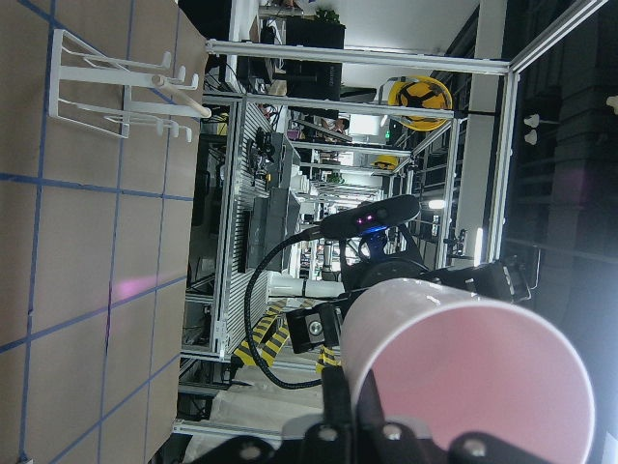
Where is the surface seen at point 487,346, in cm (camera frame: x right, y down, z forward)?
(7.3, 4.7, 18.8)

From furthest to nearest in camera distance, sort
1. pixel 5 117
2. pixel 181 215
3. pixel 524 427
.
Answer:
pixel 181 215 > pixel 5 117 > pixel 524 427

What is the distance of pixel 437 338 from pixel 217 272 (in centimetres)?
183.7

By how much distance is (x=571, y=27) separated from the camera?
1041 mm

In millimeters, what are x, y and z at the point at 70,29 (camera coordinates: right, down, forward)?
(-381, -323, 706)

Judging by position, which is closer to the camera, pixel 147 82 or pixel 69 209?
pixel 147 82

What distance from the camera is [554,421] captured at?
15.9 cm

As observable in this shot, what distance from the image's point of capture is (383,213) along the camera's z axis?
1.222 feet

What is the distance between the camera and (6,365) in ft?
2.09

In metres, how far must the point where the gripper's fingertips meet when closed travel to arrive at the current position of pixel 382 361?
0.05

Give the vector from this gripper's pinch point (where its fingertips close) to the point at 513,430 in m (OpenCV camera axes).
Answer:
(0.066, 0.019, 0.014)

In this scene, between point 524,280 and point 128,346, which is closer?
point 524,280

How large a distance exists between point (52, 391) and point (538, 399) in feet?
2.66

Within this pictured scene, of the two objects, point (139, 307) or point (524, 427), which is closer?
point (524, 427)

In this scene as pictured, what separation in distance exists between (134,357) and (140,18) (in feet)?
2.48

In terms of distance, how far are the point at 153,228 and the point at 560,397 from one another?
41.62 inches

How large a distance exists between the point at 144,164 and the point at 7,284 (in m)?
0.45

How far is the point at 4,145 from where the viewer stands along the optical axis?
0.59m

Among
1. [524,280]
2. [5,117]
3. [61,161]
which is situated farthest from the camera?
[61,161]

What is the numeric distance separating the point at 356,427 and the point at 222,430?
1.59m

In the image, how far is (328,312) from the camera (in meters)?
0.27

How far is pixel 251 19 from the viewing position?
2.20 m

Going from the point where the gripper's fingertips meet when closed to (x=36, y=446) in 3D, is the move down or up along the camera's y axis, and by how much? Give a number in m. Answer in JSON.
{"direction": "down", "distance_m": 0.287}

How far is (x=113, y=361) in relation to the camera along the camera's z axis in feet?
3.16

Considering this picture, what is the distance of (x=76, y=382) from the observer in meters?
0.82

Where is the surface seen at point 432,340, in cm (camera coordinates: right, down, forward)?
(5.5, 4.9, 20.5)

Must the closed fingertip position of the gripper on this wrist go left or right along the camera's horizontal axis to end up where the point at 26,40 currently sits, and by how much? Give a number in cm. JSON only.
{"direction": "left", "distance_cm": 40.4}
